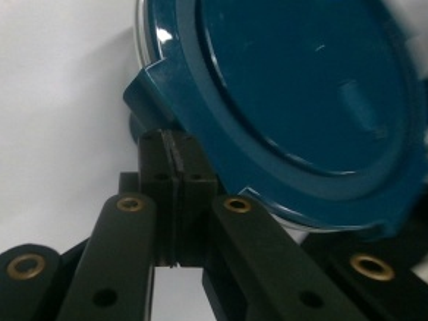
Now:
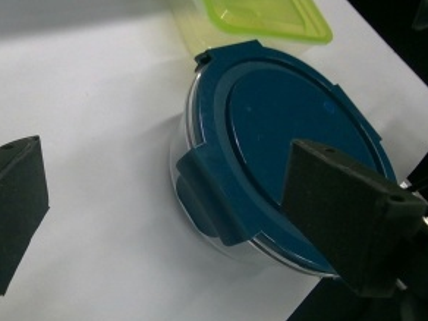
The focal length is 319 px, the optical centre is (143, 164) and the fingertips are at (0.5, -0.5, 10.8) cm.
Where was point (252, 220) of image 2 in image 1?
[235, 172]
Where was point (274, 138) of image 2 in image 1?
[269, 44]
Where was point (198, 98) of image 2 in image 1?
out of view
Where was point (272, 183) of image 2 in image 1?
[264, 113]
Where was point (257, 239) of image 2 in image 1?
[241, 198]
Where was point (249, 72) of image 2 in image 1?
out of view
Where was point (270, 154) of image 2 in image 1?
[264, 70]
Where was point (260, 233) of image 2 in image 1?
[245, 190]
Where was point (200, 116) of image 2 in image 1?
[154, 19]
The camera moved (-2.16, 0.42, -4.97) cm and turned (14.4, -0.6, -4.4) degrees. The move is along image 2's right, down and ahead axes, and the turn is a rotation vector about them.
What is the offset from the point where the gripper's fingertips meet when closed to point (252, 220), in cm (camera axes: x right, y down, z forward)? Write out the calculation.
Same point in image 1: (235, 172)
Lens distortion: small
Corrected for the turn = (235, 172) rotated by (-14.4, 0.6, 4.4) degrees = (238, 262)
Parallax in y = 262 − 220 = 42 px
Pixels from centre = 262 − 164 = 98 px
Depth = (focal length × move down − pixels from centre × move ahead) ÷ parallax = (319 × 0.42 − 98 × (-4.97)) ÷ 42 = (133.98 − (-487.06)) ÷ 42 = 621.04 ÷ 42 = 14.8 cm
Right of the camera = (x − centre x) × depth ÷ focal length = (252 − 143) × 14.8 ÷ 319 = 5.1 cm
Down from the camera = (y − centre y) × depth ÷ focal length = (220 − 164) × 14.8 ÷ 319 = 2.6 cm
Offset = (right, down, depth) − fingertips = (5.1, 2.6, 14.8) − (0.5, -0.5, 10.8) = (4.6, 3.1, 4.0) cm
Would closing now pinch that exact spot? no
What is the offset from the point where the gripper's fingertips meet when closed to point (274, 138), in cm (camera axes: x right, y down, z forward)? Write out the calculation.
Same point in image 1: (269, 44)
Lens distortion: small
Corrected for the turn = (269, 44) rotated by (-14.4, 0.6, 4.4) degrees = (271, 138)
Parallax in x = 271 − 274 = -3 px, too small to triangulate
Depth by eye ≈ 17.8 cm
Right of the camera = (x − centre x) × depth ÷ focal length = (274 − 143) × 17.8 ÷ 319 = 7.3 cm
Down from the camera = (y − centre y) × depth ÷ focal length = (138 − 164) × 17.8 ÷ 319 = -1.5 cm
Offset = (right, down, depth) − fingertips = (7.3, -1.5, 17.8) − (0.5, -0.5, 10.8) = (6.8, -1.0, 7.0) cm
Would closing now pinch that exact spot? no
